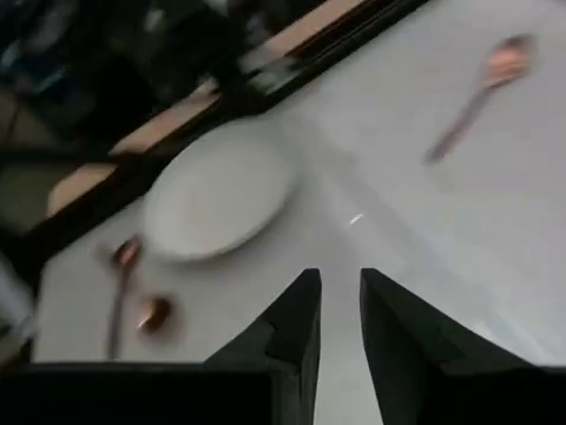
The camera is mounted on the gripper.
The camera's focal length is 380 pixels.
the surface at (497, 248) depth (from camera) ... 274 mm
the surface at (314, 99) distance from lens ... 491 mm
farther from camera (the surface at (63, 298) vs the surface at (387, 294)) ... the surface at (63, 298)
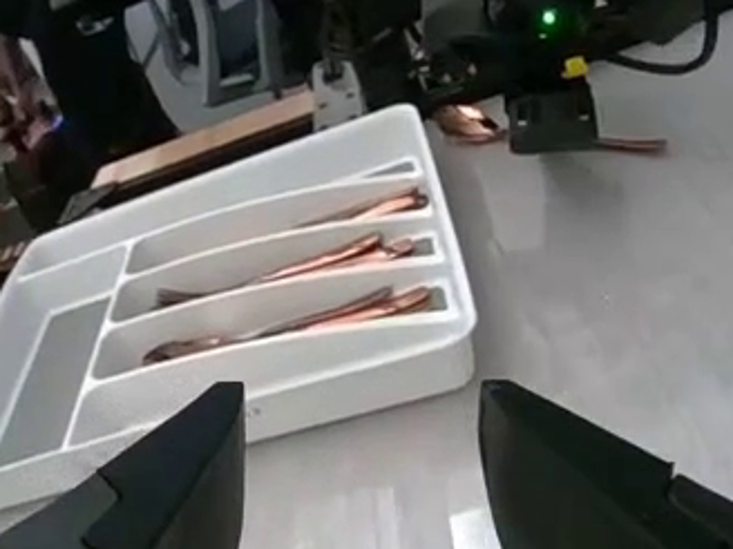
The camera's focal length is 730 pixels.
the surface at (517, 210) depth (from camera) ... 539 mm
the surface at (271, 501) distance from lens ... 407 mm
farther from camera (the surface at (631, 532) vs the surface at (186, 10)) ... the surface at (186, 10)
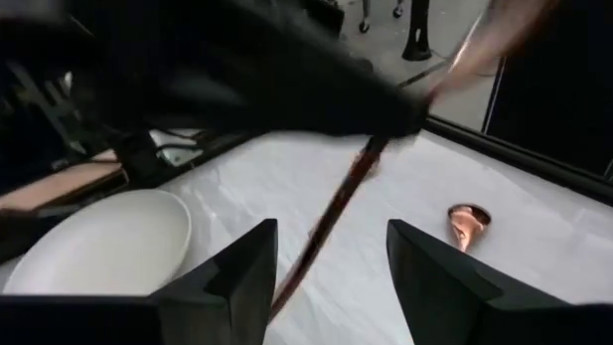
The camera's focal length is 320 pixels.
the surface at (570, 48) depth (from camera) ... 1113 mm
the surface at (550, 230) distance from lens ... 317 mm
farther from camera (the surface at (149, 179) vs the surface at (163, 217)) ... the surface at (149, 179)
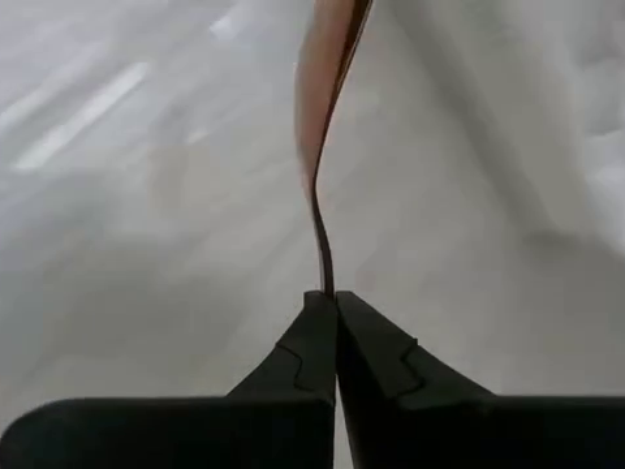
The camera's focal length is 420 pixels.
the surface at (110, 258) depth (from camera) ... 128 mm
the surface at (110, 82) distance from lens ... 126 mm
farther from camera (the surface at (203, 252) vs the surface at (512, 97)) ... the surface at (512, 97)
